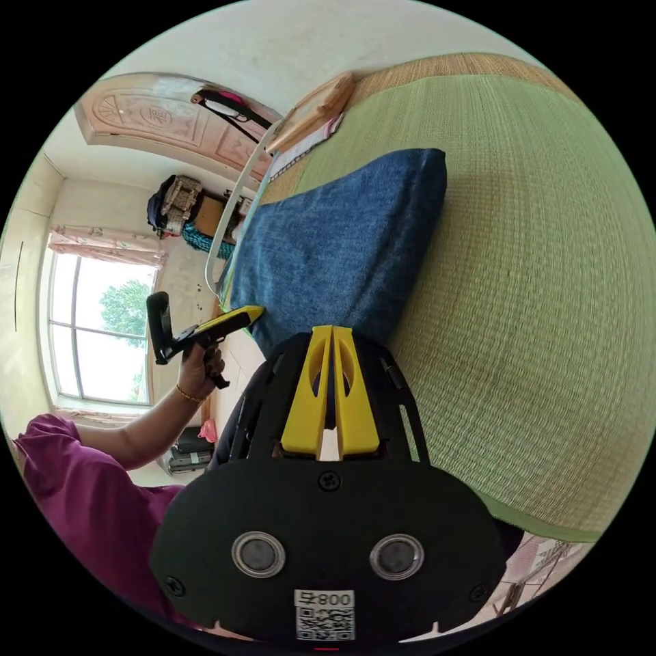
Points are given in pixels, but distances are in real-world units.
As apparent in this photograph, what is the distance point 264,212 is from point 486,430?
0.539 m

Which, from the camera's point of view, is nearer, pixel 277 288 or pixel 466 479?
pixel 466 479

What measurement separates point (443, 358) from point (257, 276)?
1.224 ft

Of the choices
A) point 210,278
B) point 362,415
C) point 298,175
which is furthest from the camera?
point 210,278

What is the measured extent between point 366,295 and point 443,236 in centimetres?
12.4

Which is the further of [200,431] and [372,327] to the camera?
[200,431]

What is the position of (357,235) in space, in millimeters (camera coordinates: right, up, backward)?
(32, 120, -216)

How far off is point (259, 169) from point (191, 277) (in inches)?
76.29

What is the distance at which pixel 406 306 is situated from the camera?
0.220 meters

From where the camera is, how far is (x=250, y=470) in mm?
45

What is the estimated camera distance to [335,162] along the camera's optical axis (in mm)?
355

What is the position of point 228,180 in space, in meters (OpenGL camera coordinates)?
(-1.056, 1.569, -1.429)

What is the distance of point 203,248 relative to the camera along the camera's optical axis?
2129 mm

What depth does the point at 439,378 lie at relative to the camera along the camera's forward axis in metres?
0.181

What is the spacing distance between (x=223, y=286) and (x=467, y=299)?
2.874 ft

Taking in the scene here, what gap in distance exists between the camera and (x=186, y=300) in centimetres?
247.5

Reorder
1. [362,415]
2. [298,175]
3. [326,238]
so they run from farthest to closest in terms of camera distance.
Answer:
[298,175] > [326,238] > [362,415]

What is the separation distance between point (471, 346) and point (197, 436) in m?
4.190

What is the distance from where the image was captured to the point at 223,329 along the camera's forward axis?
0.934 feet

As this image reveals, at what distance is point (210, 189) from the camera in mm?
1585

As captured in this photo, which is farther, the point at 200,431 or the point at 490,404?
the point at 200,431

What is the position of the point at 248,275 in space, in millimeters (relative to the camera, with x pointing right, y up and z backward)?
(-191, 135, -407)

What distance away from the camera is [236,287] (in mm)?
438
